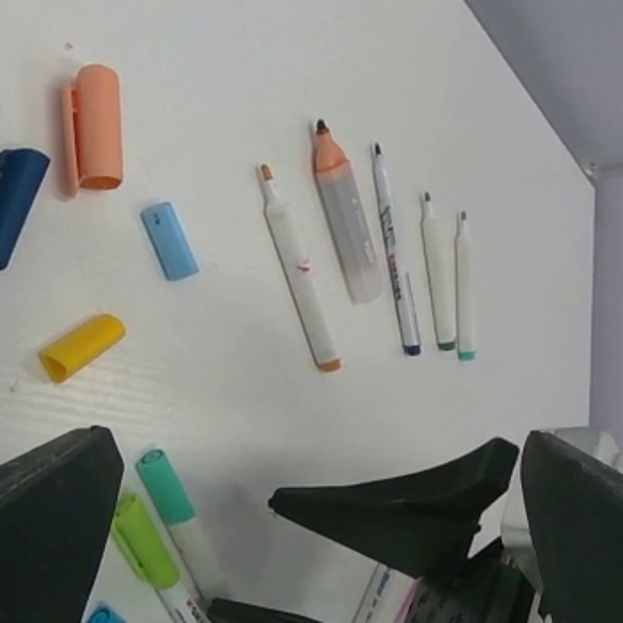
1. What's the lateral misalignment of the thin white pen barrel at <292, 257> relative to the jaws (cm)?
2.1cm to the left
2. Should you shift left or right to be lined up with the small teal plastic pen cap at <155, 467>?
Left
